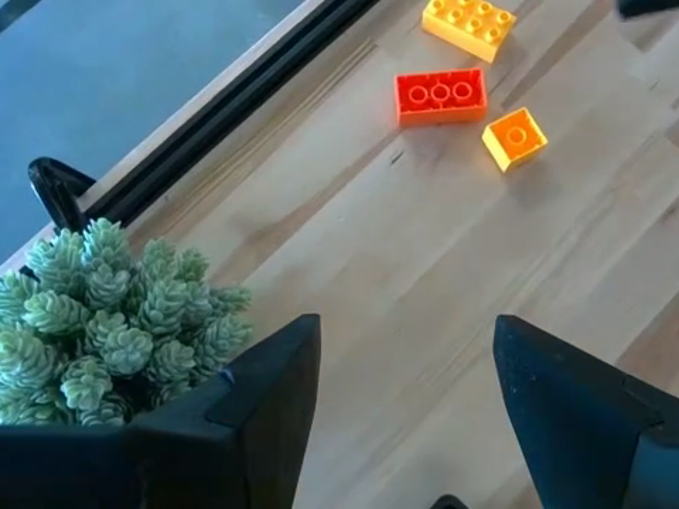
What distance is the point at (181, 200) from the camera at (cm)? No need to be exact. Around 36 cm
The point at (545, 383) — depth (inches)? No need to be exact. Around 3 in
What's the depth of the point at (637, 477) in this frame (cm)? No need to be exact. Around 6 cm
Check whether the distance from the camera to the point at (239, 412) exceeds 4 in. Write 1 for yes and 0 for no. 0
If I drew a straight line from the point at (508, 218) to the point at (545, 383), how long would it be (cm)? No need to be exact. Around 27 cm
